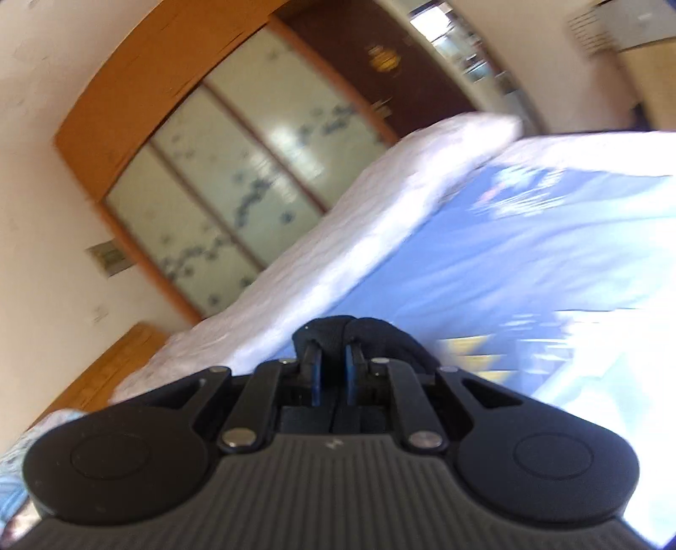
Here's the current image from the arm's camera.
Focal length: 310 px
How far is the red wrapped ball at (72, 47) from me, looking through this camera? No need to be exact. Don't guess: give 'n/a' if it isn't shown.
n/a
